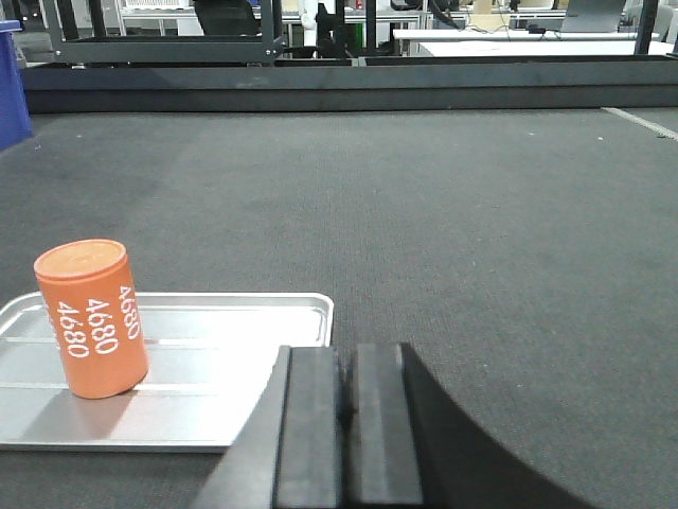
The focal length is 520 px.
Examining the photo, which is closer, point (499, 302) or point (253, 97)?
point (499, 302)

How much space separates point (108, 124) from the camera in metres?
0.908

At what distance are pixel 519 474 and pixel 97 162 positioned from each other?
2.442 ft

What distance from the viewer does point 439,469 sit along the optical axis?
72 millimetres

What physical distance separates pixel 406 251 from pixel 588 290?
0.150 metres

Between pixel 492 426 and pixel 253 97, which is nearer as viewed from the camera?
pixel 492 426

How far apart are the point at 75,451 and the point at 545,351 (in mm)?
282

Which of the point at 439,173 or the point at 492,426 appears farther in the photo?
the point at 439,173

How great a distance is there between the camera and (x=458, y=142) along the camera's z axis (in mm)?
781

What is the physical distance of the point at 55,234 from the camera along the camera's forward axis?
51.4cm

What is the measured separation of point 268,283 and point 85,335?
0.161 meters

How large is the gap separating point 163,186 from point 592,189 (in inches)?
19.70

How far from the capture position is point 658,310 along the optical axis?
384 millimetres

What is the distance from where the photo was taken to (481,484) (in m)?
0.069

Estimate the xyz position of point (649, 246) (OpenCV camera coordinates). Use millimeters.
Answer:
(280, 9, 474)

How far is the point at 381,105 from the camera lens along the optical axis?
96.7cm

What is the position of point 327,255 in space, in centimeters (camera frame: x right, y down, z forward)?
(-0.9, 1.7, 47.0)

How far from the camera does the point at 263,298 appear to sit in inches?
15.40

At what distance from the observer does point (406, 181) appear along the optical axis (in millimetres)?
638

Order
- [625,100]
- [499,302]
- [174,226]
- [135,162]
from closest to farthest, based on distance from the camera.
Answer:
[499,302] → [174,226] → [135,162] → [625,100]

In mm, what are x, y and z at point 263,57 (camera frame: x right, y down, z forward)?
(-233, -556, 1639)

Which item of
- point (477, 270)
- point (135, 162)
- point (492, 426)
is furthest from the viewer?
point (135, 162)

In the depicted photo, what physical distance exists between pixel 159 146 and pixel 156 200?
22.4 centimetres
